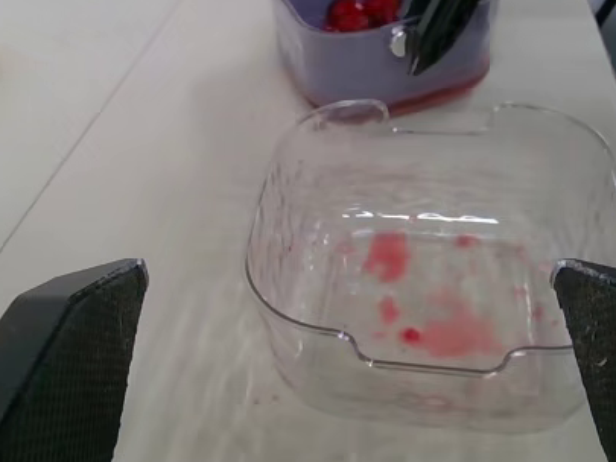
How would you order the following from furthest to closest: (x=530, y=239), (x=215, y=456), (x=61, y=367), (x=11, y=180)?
1. (x=11, y=180)
2. (x=530, y=239)
3. (x=215, y=456)
4. (x=61, y=367)

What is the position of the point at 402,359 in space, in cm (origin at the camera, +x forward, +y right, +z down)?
(27.4, 4.3, 5.9)

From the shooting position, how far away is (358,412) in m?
0.257

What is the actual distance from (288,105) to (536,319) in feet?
0.773

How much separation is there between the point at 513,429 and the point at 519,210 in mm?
134

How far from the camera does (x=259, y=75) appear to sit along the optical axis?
0.473 m

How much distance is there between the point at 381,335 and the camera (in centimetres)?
28.5

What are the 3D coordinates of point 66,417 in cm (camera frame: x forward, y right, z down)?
(6.7, -2.8, 2.1)

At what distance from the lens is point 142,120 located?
1.466 feet

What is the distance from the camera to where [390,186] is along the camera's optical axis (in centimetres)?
36.0

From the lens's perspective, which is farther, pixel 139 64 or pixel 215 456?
pixel 139 64

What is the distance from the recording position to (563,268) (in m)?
0.101

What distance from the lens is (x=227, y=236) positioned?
34.0cm

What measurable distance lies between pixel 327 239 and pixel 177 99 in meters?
0.201

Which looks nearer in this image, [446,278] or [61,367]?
[61,367]

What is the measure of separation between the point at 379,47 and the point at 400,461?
246mm

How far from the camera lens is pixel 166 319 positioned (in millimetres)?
301

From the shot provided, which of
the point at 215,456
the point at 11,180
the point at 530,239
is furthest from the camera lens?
the point at 11,180

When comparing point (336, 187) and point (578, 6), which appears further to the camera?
point (578, 6)

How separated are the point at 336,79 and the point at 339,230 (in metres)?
0.112

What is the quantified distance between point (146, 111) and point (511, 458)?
1.152ft

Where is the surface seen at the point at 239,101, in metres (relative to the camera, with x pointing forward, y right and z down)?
(0.448, -0.051, -0.097)

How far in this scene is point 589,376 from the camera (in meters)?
0.091
